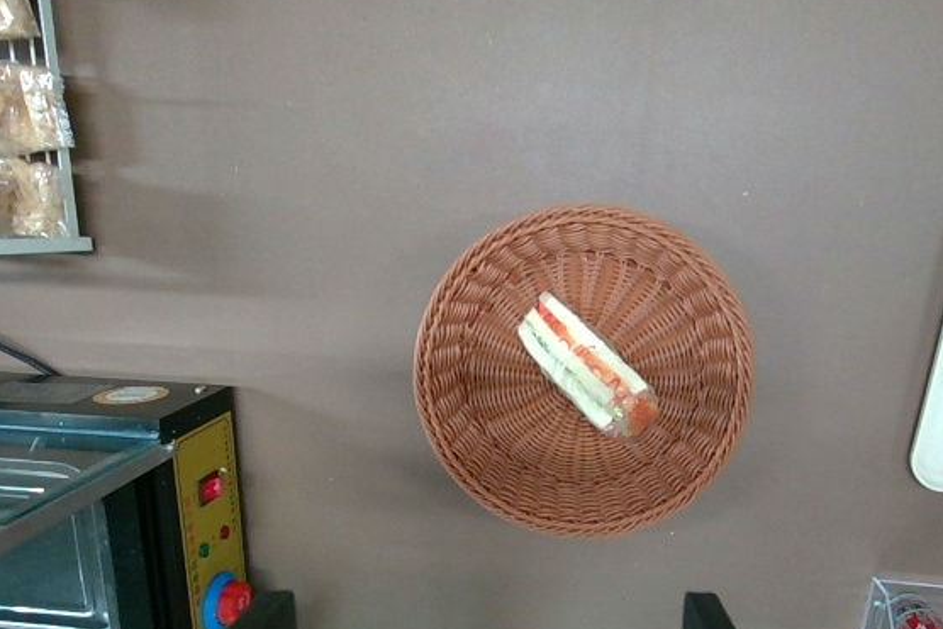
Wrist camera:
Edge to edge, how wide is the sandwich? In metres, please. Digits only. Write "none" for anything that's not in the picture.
0.050

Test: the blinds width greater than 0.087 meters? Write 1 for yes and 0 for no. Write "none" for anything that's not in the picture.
none

